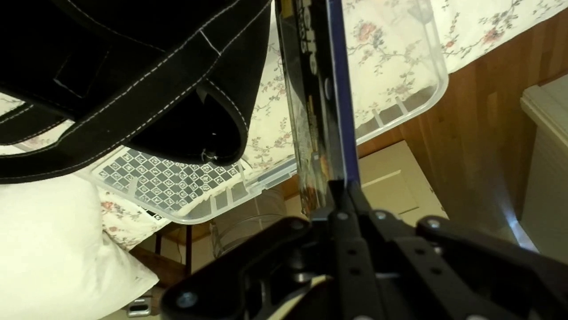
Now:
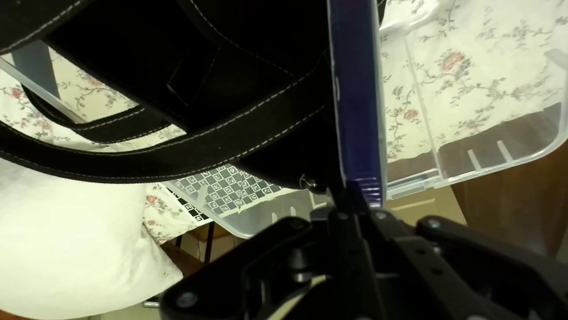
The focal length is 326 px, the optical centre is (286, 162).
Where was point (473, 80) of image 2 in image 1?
[389, 48]
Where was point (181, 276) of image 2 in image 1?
[156, 279]
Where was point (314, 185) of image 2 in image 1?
[215, 157]
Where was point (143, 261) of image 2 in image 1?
[110, 268]
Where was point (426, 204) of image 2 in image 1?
[392, 177]
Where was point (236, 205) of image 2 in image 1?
[173, 193]
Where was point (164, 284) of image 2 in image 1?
[138, 289]
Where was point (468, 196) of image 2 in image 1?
[433, 163]
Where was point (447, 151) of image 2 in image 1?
hidden
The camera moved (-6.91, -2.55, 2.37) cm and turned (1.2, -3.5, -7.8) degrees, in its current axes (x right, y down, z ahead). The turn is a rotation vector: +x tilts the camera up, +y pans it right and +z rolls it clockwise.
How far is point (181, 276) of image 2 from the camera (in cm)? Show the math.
In image 1: (156, 279)
Lens distortion: small
Corrected for the turn = (156, 279) rotated by (-1.2, 3.5, 7.8) degrees = (163, 267)
Disparity in x = 163 - 181 = -18 px
Pixels from centre = 163 - 286 = -123 px
Depth = (focal length * move right - pixels from centre * move ahead) / disparity = (326 * (-6.91) - (-123) * 2.37) / (-18) = (-2252.66 - (-291.51)) / (-18) = -1961.15 / (-18) = 109.0 cm
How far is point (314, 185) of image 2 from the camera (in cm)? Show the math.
In image 1: (215, 157)
Lens distortion: small
Corrected for the turn = (215, 157) rotated by (-1.2, 3.5, 7.8) degrees = (236, 156)
Disparity in x = 236 - 314 = -78 px
Pixels from centre = 236 - 286 = -50 px
Depth = (focal length * move right - pixels from centre * move ahead) / disparity = (326 * (-6.91) - (-50) * 2.37) / (-78) = (-2252.66 - (-118.5)) / (-78) = -2134.16 / (-78) = 27.4 cm
